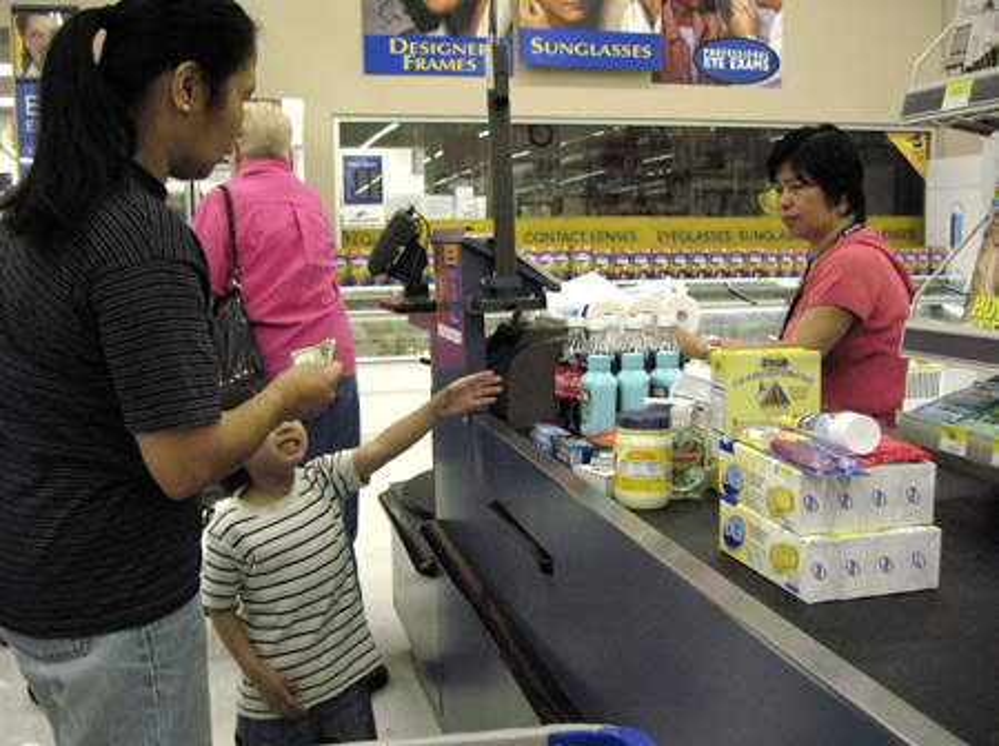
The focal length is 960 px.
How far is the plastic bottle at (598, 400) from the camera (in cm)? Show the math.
Endpoints: (598, 354), (598, 434)
Actual size ≈ 16.4 cm
Size in pixels = 434 - 354 = 80 px
Depth = focal length · actual size / size in pixels = 960 · 16.4 / 80 = 196.8 cm
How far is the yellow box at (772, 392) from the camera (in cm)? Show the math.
Endpoints: (710, 392), (821, 392)
Actual size ≈ 17.7 cm
Size in pixels = 821 - 710 = 111 px
Depth = focal length · actual size / size in pixels = 960 · 17.7 / 111 = 153.1 cm
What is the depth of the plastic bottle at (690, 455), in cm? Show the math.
Endpoints: (689, 401), (689, 499)
Actual size ≈ 16.4 cm
Size in pixels = 499 - 401 = 98 px
Depth = focal length · actual size / size in pixels = 960 · 16.4 / 98 = 160.7 cm
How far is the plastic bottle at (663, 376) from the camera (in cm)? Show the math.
Endpoints: (671, 350), (657, 397)
Actual size ≈ 10.3 cm
Size in pixels = √((671 - 657)² + (397 - 350)²) = 49 px
Depth = focal length · actual size / size in pixels = 960 · 10.3 / 49 = 201.8 cm
